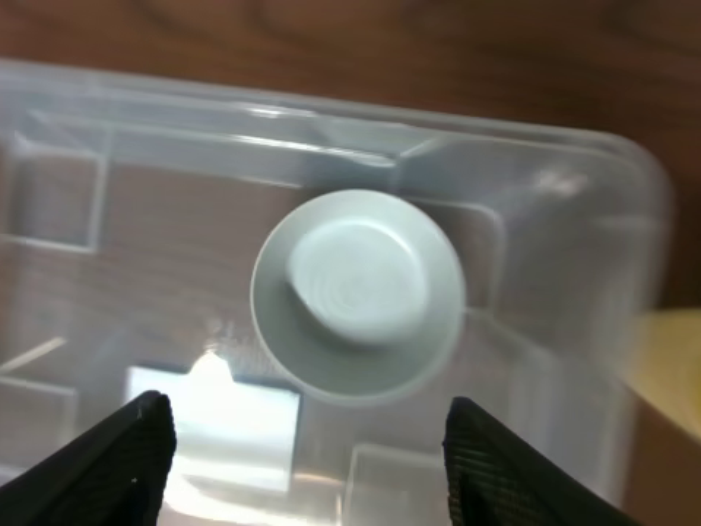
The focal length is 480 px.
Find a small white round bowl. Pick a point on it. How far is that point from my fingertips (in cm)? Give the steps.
Where the fingertips would meet: pixel (301, 435), depth ≈ 9.5 cm
Small white round bowl: pixel (357, 276), depth ≈ 30.5 cm
Ahead = object depth − fingertip depth = 30.5 − 9.5 = 21.0 cm
Right of the fingertips ≈ 3.5 cm
Down from the fingertips ≈ -2.5 cm
Distance = √(ahead² + right² + down²) = √(21.0² + 3.5² + (-2.5)²) = 21.4 cm
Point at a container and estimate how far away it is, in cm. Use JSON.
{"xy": [67, 197], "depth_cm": 33.9}
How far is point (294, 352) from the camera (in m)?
0.302
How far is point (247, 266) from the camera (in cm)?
32.6
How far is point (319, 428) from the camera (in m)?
0.324
